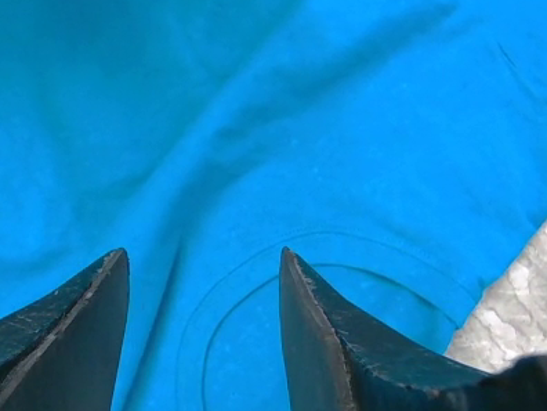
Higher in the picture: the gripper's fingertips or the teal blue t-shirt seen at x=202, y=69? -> the teal blue t-shirt seen at x=202, y=69
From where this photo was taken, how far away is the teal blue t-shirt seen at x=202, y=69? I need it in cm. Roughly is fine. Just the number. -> 32
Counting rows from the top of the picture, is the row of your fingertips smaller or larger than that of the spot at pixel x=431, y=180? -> larger
